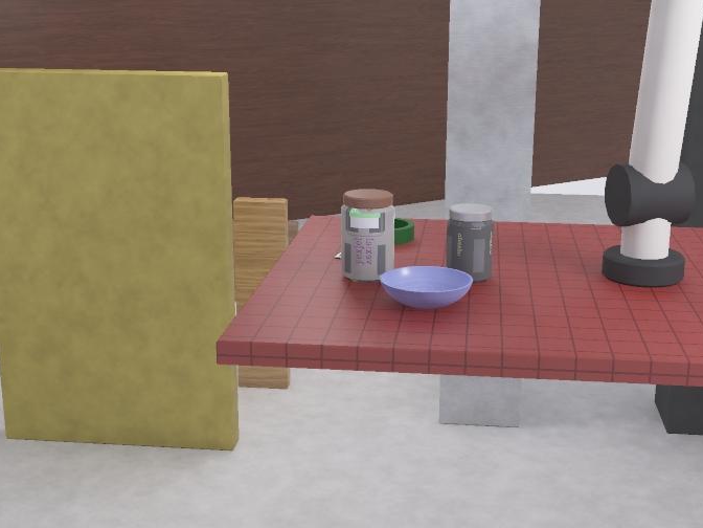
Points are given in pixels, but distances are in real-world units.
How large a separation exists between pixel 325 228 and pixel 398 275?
0.38m

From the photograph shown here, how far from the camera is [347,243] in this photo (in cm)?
141.7

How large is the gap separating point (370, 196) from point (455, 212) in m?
0.12

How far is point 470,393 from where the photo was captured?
2858 millimetres

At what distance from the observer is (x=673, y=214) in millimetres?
1397

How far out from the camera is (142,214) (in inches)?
101.85

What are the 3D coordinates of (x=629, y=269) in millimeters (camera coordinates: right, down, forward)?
(383, 8, 1405)

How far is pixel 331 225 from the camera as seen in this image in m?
1.75

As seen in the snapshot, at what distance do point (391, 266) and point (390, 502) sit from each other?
3.863 feet

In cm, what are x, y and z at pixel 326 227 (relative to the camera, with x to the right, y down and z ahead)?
(-4.2, -6.1, 174.0)

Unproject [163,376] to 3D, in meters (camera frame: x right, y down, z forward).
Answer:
(-0.491, 0.294, 2.699)

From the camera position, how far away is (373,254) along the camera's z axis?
1.41 m

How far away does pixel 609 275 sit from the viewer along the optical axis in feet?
4.70

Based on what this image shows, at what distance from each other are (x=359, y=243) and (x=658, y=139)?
42.5 cm

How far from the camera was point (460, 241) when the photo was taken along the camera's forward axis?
1.40 metres

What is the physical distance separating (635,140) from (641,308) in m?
0.23

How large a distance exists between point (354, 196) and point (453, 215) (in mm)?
139

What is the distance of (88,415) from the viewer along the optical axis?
9.048 feet
